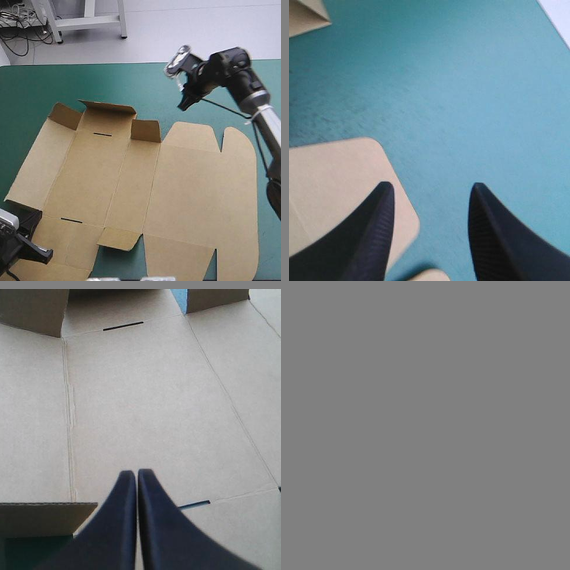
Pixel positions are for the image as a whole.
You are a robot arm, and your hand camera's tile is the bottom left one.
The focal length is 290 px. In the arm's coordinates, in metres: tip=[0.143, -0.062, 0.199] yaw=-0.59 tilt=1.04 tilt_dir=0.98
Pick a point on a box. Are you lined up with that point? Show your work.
Box: pixel (141, 406)
Where the gripper would land, going straight down: (136, 564)
Gap right in the image ≈ 0.010 m
Gap up in the image ≈ 0.155 m
Image right, in the arm's axes = (cos(yaw), sin(yaw)) = (cos(-0.59), sin(-0.59)) = (0.831, -0.556)
Image up, in the arm's axes = (-sin(yaw), cos(yaw)) = (0.556, 0.831)
Move = gap right × image right + gap up × image up = 0.010 × (0.831, -0.556) + 0.155 × (0.556, 0.831) = (0.094, 0.123) m
Target = tip + move = (0.143, -0.062) + (0.094, 0.123) = (0.237, 0.061) m
Length of the move = √(0.094² + 0.123²) = 0.155 m
Lined up (within 0.02 m)? 0.155 ≥ 0.02, so no
